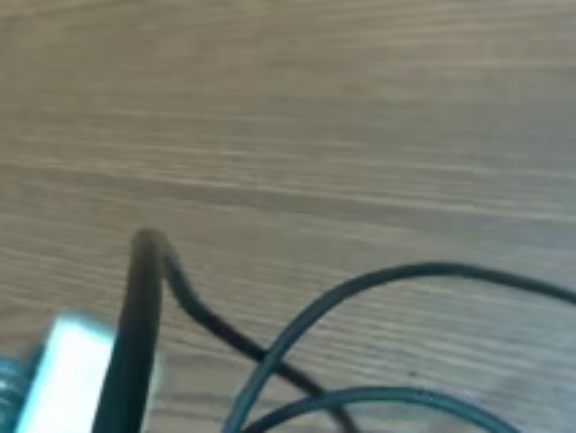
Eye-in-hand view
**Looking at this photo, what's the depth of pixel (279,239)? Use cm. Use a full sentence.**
The distance from the camera to pixel (279,239) is 45.7 cm.

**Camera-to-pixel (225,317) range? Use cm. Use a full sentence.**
The distance from the camera to pixel (225,317) comes out to 44.6 cm.

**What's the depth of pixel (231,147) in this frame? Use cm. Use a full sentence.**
From where the picture was taken, pixel (231,147) is about 49.3 cm away.

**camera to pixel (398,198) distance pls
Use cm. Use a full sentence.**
From the lens, pixel (398,198) is about 44.7 cm away.

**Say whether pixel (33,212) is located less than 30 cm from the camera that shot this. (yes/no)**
No

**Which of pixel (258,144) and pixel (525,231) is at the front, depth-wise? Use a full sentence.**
Pixel (258,144) and pixel (525,231) differ in depth, and the closer of them is pixel (525,231).

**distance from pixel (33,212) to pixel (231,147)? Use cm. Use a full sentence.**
The straight-line distance between pixel (33,212) and pixel (231,147) is 12.9 cm.

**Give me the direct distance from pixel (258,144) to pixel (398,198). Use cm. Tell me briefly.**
Straight-line distance, pixel (258,144) to pixel (398,198): 8.7 cm.

